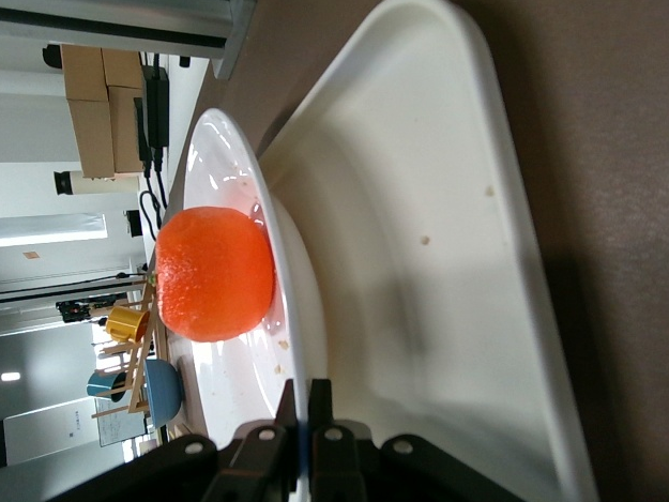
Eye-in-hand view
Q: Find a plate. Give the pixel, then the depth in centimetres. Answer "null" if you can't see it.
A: [224, 157], 22.5 centimetres
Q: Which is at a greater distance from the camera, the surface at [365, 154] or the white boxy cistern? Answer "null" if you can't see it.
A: null
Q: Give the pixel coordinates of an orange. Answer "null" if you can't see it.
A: [214, 274]
